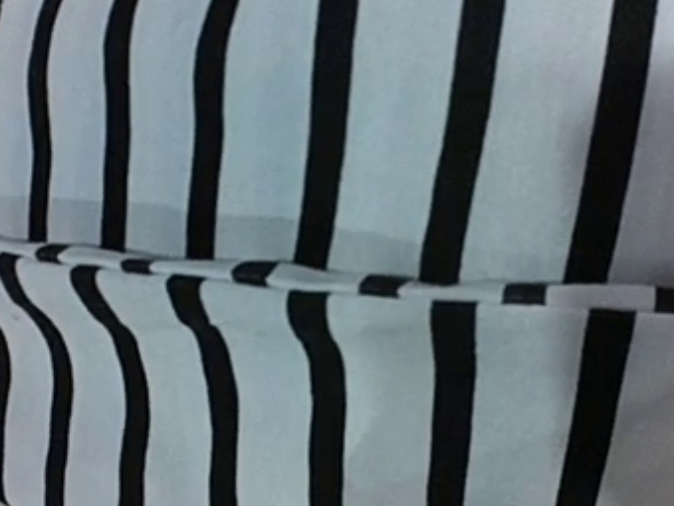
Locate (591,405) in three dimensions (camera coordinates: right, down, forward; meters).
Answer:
(0.032, 0.019, 0.079)

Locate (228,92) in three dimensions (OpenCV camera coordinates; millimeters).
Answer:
(-15, -23, 93)

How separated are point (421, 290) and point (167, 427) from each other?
2.03 inches

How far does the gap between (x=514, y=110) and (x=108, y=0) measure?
0.066m

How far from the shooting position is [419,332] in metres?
0.087

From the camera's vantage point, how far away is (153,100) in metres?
0.099

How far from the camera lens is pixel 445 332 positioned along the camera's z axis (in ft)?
0.280

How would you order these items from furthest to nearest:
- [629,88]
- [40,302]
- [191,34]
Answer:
[40,302] → [191,34] → [629,88]

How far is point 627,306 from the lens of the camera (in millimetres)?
75

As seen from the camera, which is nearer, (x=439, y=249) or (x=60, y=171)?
(x=439, y=249)

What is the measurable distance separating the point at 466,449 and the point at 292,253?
3.6 centimetres

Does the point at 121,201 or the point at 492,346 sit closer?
the point at 492,346

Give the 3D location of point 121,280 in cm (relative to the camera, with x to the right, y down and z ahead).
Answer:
(-3.4, 0.5, 10.3)

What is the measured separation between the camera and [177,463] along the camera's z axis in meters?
0.109

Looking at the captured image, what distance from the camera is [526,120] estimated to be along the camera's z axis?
0.255 ft

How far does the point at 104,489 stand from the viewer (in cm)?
11.9

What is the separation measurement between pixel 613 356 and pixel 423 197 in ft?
0.102

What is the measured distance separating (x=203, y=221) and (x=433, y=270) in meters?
0.035

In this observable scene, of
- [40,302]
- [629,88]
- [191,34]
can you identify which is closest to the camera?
[629,88]

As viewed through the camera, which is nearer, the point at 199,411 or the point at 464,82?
the point at 464,82

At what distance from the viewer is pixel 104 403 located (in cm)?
11.4

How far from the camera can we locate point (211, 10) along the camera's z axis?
9.2 centimetres
